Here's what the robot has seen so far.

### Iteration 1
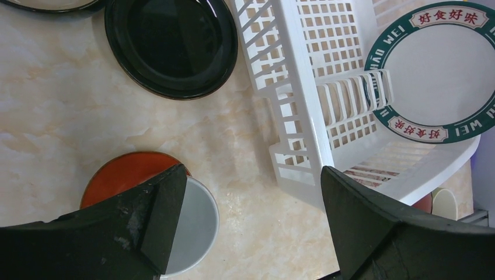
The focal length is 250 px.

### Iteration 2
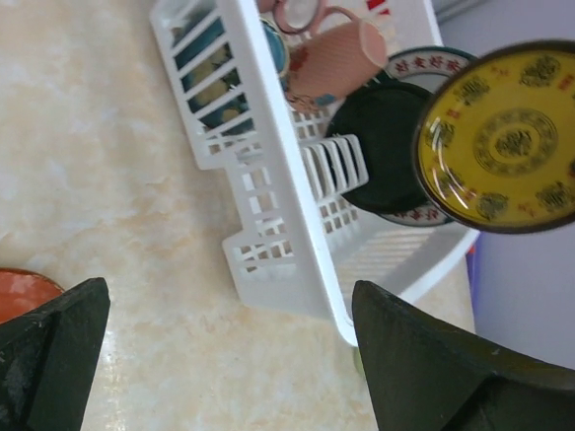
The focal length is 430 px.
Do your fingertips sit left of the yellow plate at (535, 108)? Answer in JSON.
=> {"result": true}
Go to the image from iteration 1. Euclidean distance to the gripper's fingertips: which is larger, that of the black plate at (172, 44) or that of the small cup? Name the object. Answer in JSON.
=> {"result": "black plate"}
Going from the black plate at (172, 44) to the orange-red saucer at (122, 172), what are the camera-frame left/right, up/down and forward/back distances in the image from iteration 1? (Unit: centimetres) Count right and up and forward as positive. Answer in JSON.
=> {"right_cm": -4.4, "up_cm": -14.8, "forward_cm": -2.8}
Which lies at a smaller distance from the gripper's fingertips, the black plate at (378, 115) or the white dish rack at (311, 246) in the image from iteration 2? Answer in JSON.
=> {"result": "white dish rack"}
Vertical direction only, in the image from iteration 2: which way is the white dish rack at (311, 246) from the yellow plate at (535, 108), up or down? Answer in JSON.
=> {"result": "down"}
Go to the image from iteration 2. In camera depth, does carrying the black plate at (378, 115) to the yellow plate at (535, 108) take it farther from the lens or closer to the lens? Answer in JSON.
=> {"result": "closer"}
